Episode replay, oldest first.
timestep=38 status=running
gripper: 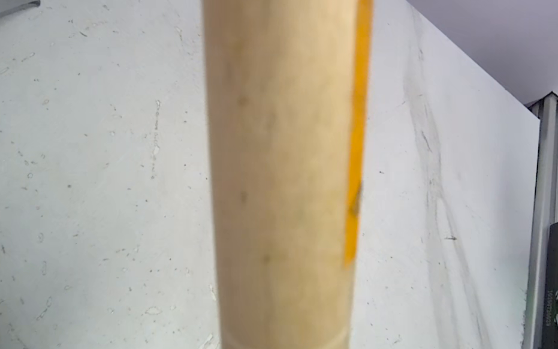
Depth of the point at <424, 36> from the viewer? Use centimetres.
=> Roughly 45.7 centimeters.
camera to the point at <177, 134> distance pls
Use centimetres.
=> It's 26.6 centimeters away.
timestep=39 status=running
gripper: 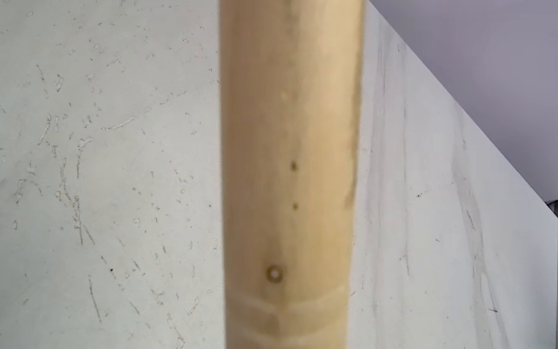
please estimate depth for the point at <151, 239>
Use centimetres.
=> Maybe 23.0 centimeters.
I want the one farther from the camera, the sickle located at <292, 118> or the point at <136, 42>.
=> Probably the point at <136, 42>.
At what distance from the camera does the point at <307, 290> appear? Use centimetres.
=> 6.3 centimeters, roughly.
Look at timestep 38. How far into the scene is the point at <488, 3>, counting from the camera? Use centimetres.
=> Its depth is about 49.3 centimeters.
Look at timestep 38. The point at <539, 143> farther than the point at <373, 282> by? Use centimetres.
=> About 18.5 centimeters further away.
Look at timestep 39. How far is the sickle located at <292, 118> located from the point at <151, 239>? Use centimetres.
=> About 19.4 centimeters apart.
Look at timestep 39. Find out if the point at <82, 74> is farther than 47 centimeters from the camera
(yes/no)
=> No.
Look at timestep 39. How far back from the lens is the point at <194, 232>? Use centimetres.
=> Its depth is about 24.6 centimeters.
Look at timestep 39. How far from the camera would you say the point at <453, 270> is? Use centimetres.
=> Close to 36.8 centimeters.
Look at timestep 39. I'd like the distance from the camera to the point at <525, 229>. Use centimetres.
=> Somewhere near 48.3 centimeters.
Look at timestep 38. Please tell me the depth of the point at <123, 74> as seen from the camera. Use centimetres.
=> Somewhere near 26.8 centimeters.
